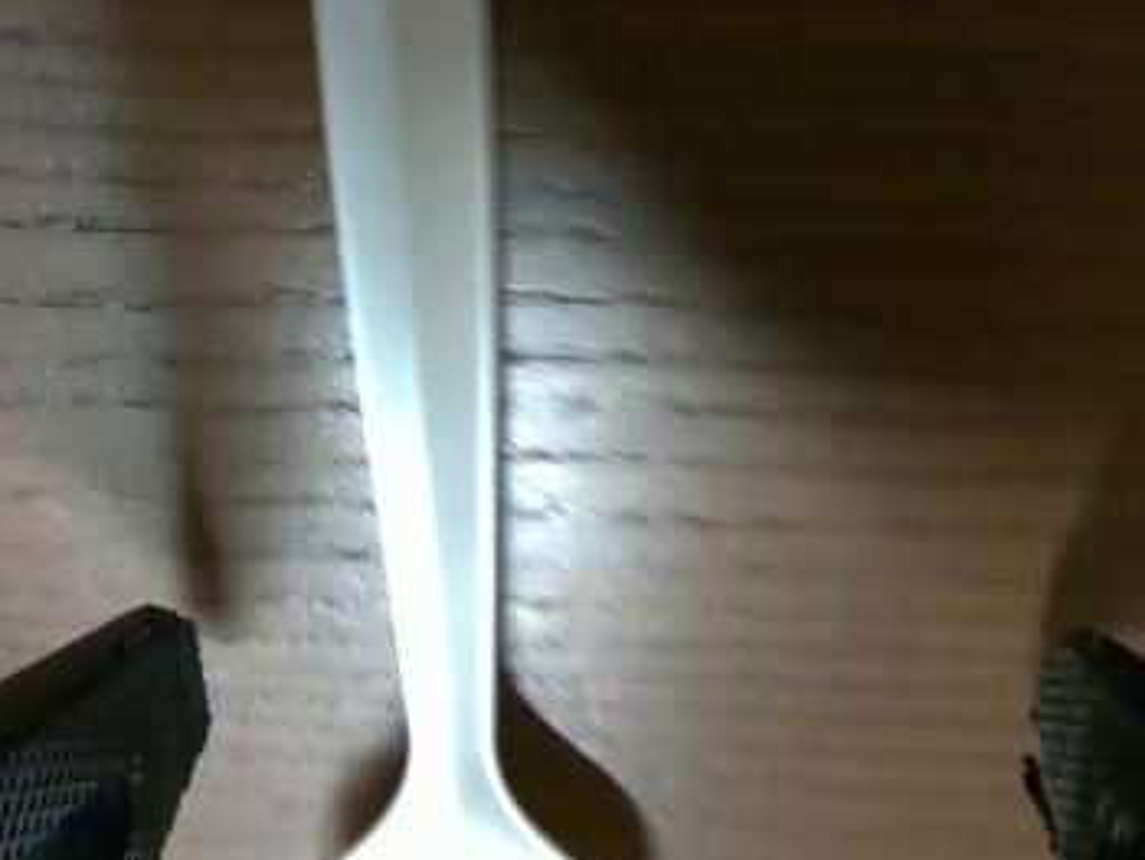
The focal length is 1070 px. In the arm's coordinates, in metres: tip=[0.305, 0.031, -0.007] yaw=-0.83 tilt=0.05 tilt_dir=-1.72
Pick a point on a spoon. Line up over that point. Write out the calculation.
Spoon: at (459, 848)
Spot straight below the gripper: (608, 656)
Offset right in the picture ≈ -0.014 m
Offset up in the picture ≈ -0.025 m
Picture right, in the arm's axes = (cos(yaw), sin(yaw)) = (cos(-0.83), sin(-0.83)) = (0.675, -0.738)
Picture up, in the arm's axes = (-sin(yaw), cos(yaw)) = (0.738, 0.675)
Move = offset right × picture right + offset up × picture up = -0.014 × (0.675, -0.738) + (-0.025) × (0.738, 0.675) = (-0.028, -0.007) m
Goal = tip + move = (0.305, 0.031) + (-0.028, -0.007) = (0.277, 0.024) m
Length of the move = √((-0.028)² + (-0.007)²) = 0.029 m
Already lined up (within 0.02 m)? 0.029 ≥ 0.02, so no
